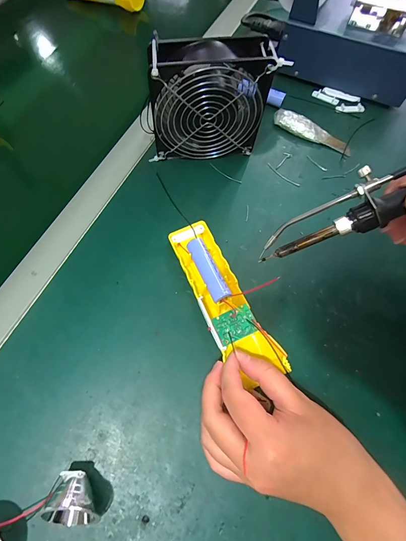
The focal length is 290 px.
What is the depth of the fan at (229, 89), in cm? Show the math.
Endpoints: (148, 63), (292, 63)
Physical size ≈ 16.2 cm
Apparent size = 292 − 148 = 144 px
Distance from the camera = focal length × physical size ÷ apparent size = 290 × 16.2 ÷ 144 = 32.6 cm
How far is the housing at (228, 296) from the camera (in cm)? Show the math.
Endpoints: (191, 223), (284, 373)
Physical size ≈ 17.0 cm
Apparent size = √((284 − 191)² + (373 − 223)²) = 176 px
Distance from the camera = focal length × physical size ÷ apparent size = 290 × 17.0 ÷ 176 = 28.0 cm
